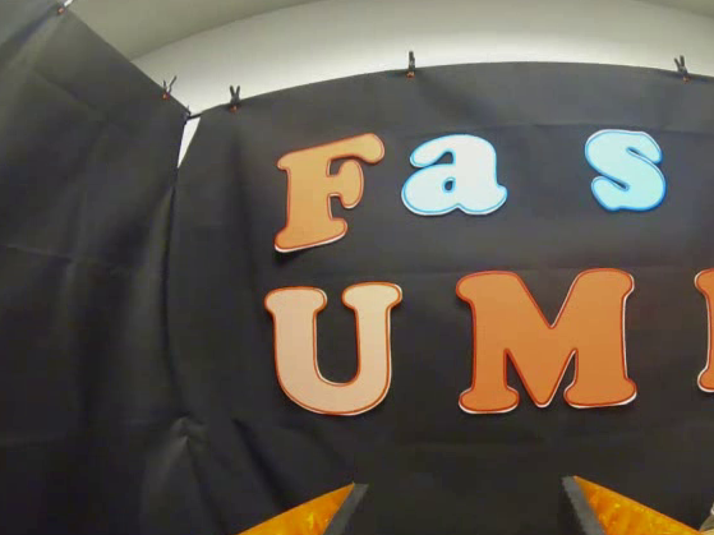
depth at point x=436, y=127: 90.3 centimeters.
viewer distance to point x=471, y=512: 63.6 centimeters.
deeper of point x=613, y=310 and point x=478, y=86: Point x=478, y=86.
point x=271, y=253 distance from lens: 92.0 centimeters.
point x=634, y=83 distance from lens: 79.8 centimeters.
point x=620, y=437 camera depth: 57.8 centimeters.
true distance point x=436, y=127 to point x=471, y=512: 96.8 centimeters.
